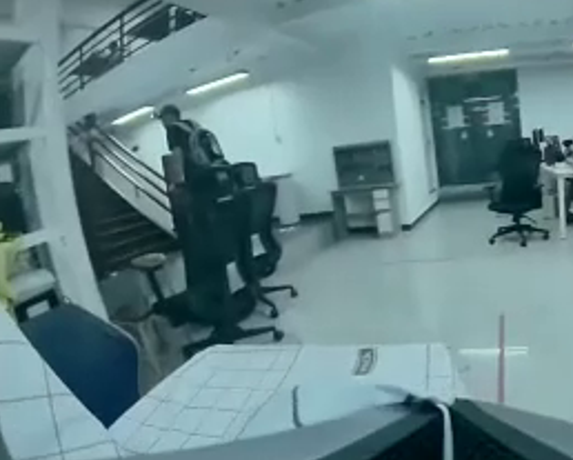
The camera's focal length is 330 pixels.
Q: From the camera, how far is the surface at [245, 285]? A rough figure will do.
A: 2.0 m
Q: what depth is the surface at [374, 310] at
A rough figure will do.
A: 2.4 m
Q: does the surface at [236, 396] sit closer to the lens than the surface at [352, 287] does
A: Yes
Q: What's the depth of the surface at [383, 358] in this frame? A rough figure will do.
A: 0.6 m
